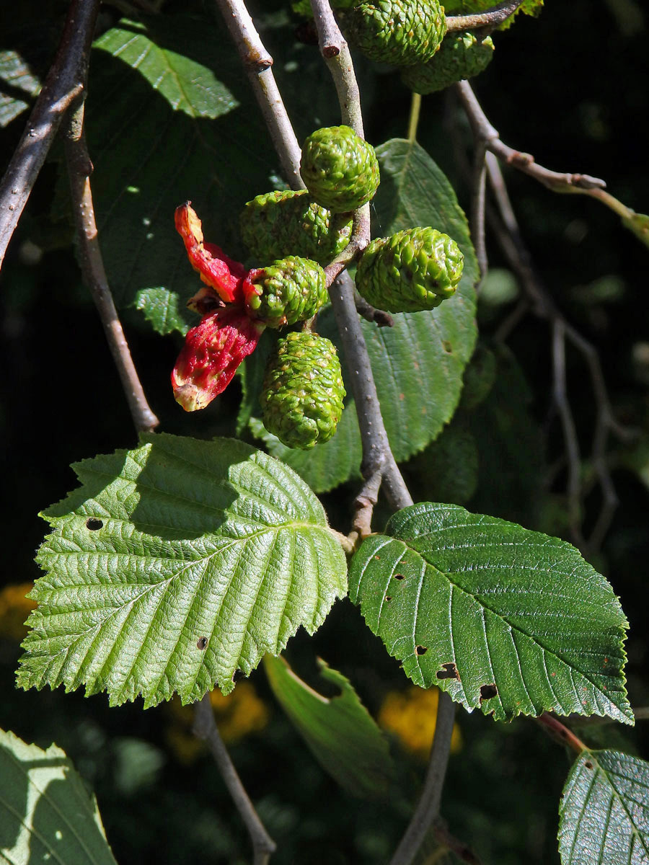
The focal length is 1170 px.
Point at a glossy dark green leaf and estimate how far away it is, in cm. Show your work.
Pixel: (492, 614)
Endpoints: (360, 549), (622, 679)
Apparent span = sqrt((622 - 360)^2 + (679 - 549)^2) = 292 px
True span ≈ 5.0 cm
Depth = focal length * true span / apparent span = 1170 * 5.0 / 292 = 20.0 cm
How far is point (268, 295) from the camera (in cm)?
18.5
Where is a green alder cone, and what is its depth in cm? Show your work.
Pixel: (303, 391)
Endpoints: (298, 447), (307, 332)
Apparent span = sqrt((307 - 298)^2 + (447 - 332)^2) = 115 px
True span ≈ 1.9 cm
Depth = focal length * true span / apparent span = 1170 * 1.9 / 115 = 19.3 cm
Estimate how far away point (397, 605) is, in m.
0.200
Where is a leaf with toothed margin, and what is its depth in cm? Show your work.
Pixel: (177, 571)
Endpoints: (23, 641), (319, 507)
Apparent span = sqrt((319 - 23)^2 + (641 - 507)^2) = 325 px
True span ≈ 5.7 cm
Depth = focal length * true span / apparent span = 1170 * 5.7 / 325 = 20.5 cm
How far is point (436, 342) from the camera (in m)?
0.265
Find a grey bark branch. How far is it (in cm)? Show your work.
Pixel: (99, 269)
Endpoints: (81, 98), (138, 429)
Apparent span = sqrt((138 - 81)^2 + (429 - 98)^2) = 336 px
True span ≈ 6.2 cm
Depth = focal length * true span / apparent span = 1170 * 6.2 / 336 = 21.6 cm
